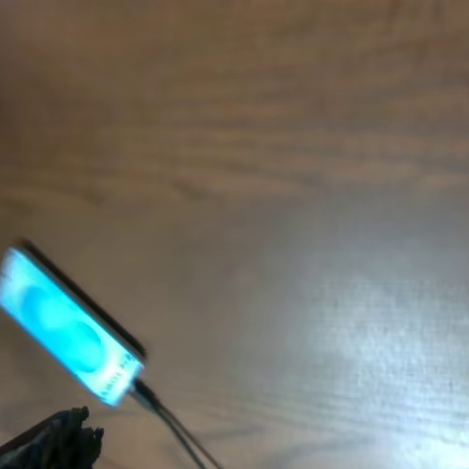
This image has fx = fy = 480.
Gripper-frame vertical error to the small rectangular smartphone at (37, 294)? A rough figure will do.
12 cm down
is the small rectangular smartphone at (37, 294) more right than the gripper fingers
no
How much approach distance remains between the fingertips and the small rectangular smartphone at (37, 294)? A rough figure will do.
about 28 cm
